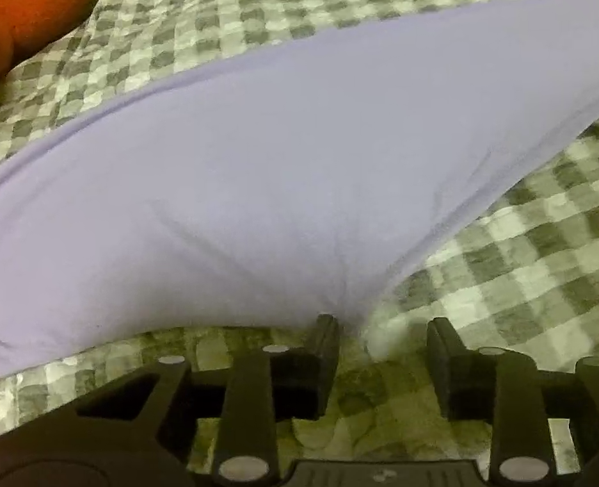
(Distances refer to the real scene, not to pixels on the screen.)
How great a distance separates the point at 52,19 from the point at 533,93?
0.410 m

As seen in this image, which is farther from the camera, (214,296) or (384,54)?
(384,54)

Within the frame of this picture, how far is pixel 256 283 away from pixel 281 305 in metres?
0.014

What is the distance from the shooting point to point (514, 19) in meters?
0.299

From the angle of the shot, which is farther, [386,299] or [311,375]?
[386,299]

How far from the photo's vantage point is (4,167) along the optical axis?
0.814 ft

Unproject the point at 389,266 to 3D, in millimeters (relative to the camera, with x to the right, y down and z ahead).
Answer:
(37, 10, 197)

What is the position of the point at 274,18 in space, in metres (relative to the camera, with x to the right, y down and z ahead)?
(-0.024, -0.167, 0.331)

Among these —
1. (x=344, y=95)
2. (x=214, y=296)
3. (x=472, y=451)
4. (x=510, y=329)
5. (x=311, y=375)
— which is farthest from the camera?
(x=344, y=95)

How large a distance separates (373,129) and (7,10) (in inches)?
13.88

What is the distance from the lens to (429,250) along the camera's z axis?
0.200 metres

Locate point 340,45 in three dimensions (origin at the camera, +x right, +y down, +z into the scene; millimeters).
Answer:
(23, -125, 285)

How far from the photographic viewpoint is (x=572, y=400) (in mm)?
81

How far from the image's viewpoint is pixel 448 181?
22.0cm

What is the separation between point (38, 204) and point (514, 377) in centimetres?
24.2

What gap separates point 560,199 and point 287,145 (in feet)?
0.458

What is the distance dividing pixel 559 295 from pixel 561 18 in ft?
0.827

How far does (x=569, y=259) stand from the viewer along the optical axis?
189 millimetres

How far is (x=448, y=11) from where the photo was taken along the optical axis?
308mm

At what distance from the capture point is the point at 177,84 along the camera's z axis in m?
0.271

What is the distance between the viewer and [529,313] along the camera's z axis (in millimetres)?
177

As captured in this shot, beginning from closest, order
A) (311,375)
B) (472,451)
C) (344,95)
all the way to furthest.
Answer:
(311,375) → (472,451) → (344,95)

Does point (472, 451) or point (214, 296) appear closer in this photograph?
point (472, 451)
